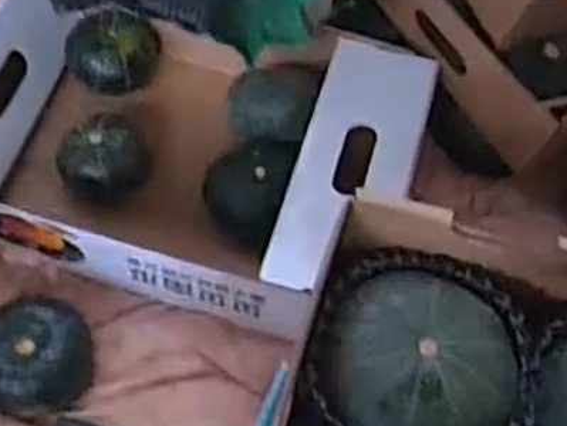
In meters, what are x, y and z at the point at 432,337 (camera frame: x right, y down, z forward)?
(0.078, 0.065, 0.466)

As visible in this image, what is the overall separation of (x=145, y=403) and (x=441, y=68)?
37.7 cm

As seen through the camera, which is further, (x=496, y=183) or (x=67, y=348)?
(x=496, y=183)

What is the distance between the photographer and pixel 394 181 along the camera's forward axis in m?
0.69

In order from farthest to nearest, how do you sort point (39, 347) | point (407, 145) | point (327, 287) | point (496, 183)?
point (496, 183)
point (407, 145)
point (39, 347)
point (327, 287)

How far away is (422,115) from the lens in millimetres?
722

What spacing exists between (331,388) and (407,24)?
42.2 centimetres

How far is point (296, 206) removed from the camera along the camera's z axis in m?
0.67

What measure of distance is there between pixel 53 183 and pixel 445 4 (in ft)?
1.20

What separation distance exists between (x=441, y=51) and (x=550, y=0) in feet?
0.41

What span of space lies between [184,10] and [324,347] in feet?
0.91

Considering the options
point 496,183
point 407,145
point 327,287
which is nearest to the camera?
point 327,287

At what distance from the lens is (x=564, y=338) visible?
49.3 centimetres

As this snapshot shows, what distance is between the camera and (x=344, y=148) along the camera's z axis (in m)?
0.71

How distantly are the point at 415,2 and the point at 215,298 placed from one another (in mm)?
313

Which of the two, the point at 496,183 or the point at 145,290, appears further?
the point at 496,183

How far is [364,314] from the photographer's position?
0.48 metres

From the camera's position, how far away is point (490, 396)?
46.6 centimetres

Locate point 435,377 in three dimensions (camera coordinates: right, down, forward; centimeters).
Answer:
(7.8, 8.4, 45.4)

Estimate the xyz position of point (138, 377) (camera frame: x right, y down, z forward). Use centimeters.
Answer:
(-11.1, 12.6, 66.1)

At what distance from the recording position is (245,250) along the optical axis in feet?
2.37

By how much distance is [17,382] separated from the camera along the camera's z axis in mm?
614

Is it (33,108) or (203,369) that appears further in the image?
(33,108)
